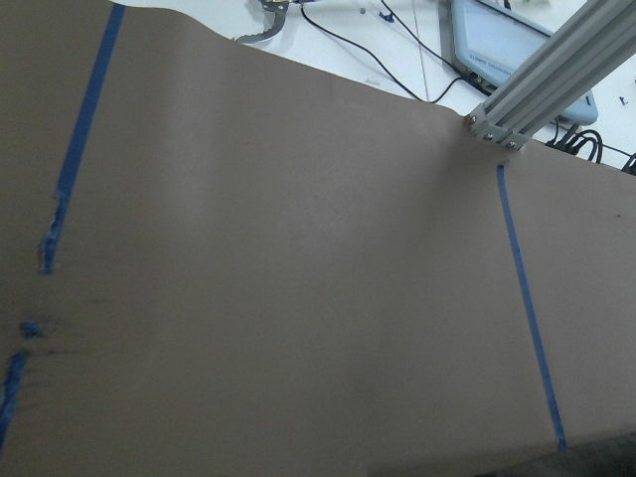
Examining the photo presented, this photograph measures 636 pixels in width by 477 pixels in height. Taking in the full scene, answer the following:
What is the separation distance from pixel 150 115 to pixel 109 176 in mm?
65

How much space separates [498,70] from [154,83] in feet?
1.937

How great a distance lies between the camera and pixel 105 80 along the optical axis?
360mm

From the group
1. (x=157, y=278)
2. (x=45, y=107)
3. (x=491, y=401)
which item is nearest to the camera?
(x=157, y=278)

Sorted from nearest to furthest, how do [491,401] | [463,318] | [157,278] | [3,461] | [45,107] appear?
[3,461] → [157,278] → [45,107] → [491,401] → [463,318]

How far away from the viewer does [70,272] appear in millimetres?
289

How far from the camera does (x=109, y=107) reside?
0.351 metres

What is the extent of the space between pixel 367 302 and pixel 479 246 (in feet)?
0.482

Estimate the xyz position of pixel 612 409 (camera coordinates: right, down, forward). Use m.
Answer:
(0.267, 0.153, 0.417)

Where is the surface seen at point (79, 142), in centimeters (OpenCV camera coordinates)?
(-17.0, -7.0, 32.9)

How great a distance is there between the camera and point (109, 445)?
0.257 meters

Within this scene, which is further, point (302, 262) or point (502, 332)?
point (502, 332)

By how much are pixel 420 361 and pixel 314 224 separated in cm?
13.7

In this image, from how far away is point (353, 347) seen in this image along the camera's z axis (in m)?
0.341

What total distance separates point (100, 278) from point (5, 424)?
94 millimetres

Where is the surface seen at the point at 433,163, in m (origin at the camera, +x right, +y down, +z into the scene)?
(0.117, -0.079, 0.471)

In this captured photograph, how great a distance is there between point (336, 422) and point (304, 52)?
1.647 feet

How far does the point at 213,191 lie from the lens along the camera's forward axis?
355mm

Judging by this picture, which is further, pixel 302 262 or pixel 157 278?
pixel 302 262

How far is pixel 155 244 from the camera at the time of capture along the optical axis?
0.318m

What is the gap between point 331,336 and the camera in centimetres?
33.9

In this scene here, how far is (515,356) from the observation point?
0.399 meters

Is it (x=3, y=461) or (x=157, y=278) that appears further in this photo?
(x=157, y=278)
